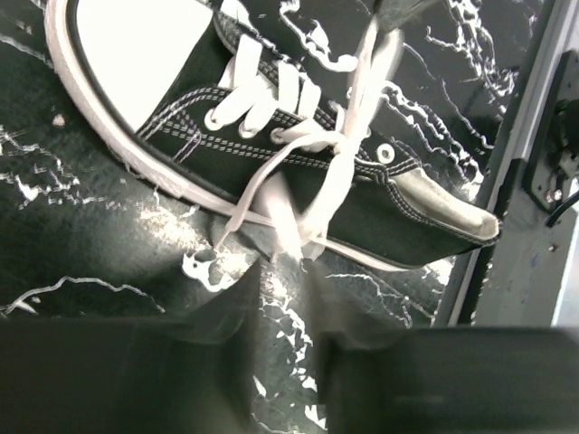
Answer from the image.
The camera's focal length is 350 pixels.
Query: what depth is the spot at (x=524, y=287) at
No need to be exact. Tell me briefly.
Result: I'd say 35 centimetres.
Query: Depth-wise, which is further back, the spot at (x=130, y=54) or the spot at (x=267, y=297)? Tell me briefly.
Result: That would be the spot at (x=267, y=297).
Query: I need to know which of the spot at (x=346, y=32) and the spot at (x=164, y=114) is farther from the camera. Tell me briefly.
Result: The spot at (x=346, y=32), I'd say.
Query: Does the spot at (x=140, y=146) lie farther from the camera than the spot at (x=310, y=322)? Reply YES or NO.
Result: NO
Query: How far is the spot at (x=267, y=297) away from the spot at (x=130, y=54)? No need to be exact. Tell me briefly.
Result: Roughly 15 centimetres in a straight line.
